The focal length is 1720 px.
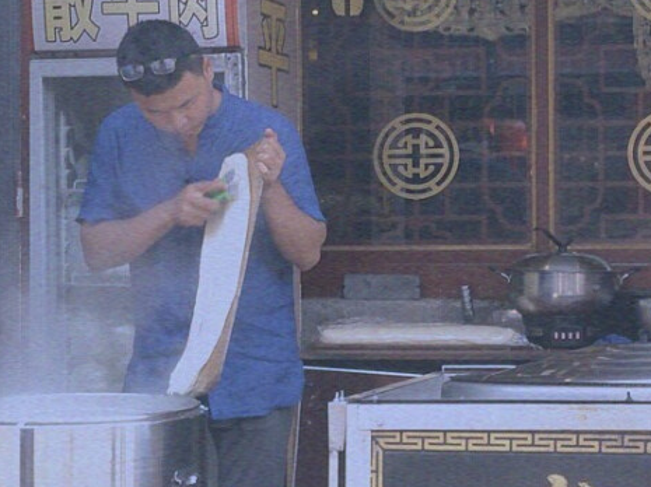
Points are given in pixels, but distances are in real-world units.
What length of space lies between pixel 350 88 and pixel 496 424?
3514 millimetres

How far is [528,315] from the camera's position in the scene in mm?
6146

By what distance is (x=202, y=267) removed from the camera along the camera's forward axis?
4367 mm

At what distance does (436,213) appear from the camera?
6930 mm

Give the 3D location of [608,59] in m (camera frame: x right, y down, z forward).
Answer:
(1.12, -0.73, 6.77)

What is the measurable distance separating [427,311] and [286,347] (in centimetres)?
218

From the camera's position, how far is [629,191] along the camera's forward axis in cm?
677

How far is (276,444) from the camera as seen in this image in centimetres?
468

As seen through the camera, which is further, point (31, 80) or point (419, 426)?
point (31, 80)

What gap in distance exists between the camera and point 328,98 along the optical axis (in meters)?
7.01

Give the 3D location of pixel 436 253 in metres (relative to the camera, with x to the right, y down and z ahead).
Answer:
(0.44, 0.04, 6.88)

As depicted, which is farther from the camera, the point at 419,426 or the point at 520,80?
the point at 520,80

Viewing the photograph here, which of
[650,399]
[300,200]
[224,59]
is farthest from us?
[224,59]

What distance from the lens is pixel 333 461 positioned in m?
3.75

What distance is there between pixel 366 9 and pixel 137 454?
383cm

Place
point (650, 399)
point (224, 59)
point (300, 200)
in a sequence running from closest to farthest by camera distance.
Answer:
1. point (650, 399)
2. point (300, 200)
3. point (224, 59)

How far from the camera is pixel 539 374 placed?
3868 mm

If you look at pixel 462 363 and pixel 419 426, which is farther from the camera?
pixel 462 363

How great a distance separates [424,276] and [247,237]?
264 centimetres

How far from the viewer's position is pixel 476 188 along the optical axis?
6.89 metres

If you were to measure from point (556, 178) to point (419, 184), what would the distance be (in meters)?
0.56

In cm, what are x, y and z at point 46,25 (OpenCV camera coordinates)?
(-100, -78, 626)

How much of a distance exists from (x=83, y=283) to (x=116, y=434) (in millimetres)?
3039
